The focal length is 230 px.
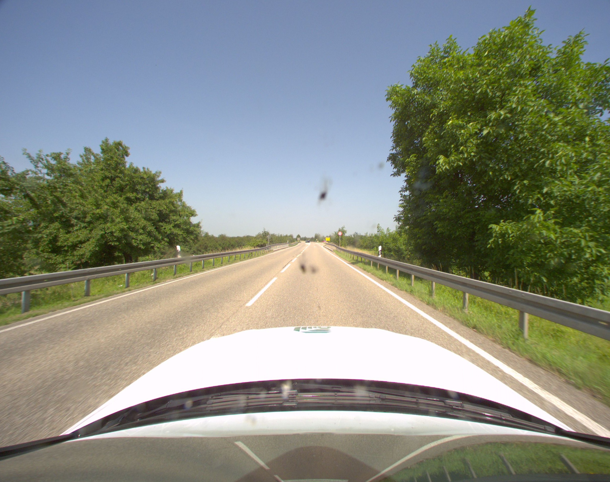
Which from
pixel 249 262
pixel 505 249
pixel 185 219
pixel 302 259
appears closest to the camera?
pixel 505 249

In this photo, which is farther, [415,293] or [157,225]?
[157,225]

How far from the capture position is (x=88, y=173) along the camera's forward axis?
784cm

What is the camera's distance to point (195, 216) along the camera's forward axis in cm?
1628

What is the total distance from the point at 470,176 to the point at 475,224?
1809 mm

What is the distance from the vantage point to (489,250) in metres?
8.01

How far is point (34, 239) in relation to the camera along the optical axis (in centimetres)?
788

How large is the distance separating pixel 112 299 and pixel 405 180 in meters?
12.4

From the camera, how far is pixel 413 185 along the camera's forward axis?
1123 cm

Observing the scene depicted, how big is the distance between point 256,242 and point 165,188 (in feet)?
155

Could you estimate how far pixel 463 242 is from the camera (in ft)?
30.7

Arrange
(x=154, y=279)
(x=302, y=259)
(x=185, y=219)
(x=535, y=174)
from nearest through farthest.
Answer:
(x=535, y=174), (x=154, y=279), (x=185, y=219), (x=302, y=259)

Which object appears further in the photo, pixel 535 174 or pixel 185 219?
pixel 185 219

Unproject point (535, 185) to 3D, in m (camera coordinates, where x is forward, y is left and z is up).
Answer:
(6.52, -6.48, 1.52)

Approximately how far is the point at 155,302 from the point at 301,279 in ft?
16.4

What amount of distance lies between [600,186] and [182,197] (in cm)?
1970

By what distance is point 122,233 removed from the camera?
1068 centimetres

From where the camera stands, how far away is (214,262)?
16763mm

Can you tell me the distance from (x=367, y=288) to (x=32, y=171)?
11.4m

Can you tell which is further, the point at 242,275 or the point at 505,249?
the point at 242,275

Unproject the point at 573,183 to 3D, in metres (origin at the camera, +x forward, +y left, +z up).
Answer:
(6.80, -7.88, 1.64)

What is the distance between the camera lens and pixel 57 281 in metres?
5.53

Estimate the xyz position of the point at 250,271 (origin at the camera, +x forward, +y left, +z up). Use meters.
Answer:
(11.62, 2.98, -1.60)
